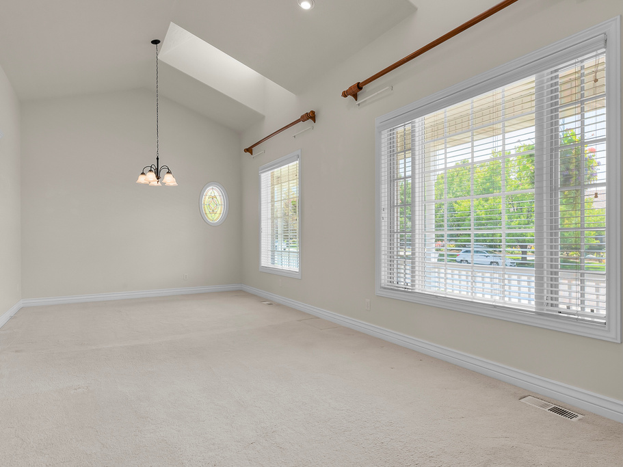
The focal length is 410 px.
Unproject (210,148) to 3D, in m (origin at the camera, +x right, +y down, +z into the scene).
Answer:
(-1.88, -1.59, 7.60)

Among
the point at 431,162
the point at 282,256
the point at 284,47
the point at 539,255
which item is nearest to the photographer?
the point at 539,255

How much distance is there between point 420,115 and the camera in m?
3.66

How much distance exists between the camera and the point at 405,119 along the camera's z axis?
3.81 meters

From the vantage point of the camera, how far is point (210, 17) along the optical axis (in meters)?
4.54

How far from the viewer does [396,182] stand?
4003 mm

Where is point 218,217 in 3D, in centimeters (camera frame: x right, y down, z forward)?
(-177, -30, 773)

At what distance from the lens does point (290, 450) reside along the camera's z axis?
6.68ft

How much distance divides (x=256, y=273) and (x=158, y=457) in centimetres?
527

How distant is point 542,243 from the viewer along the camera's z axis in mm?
2710

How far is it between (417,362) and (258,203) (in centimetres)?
439

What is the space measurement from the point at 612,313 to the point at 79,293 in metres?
6.96

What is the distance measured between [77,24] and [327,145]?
307 cm

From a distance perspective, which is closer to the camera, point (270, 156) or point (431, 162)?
point (431, 162)

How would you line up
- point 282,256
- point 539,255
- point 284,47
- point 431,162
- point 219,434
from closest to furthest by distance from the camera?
point 219,434
point 539,255
point 431,162
point 284,47
point 282,256

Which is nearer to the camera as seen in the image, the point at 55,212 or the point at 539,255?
the point at 539,255

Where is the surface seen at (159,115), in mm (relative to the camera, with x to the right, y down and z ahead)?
(-2684, -2081, 7174)

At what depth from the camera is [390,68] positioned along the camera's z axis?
3855 mm

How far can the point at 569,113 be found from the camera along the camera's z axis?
258 centimetres

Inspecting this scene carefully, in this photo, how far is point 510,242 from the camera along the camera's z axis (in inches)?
115

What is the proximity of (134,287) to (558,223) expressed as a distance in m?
6.47

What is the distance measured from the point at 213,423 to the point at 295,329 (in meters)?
2.31

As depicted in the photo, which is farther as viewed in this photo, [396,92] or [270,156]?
[270,156]
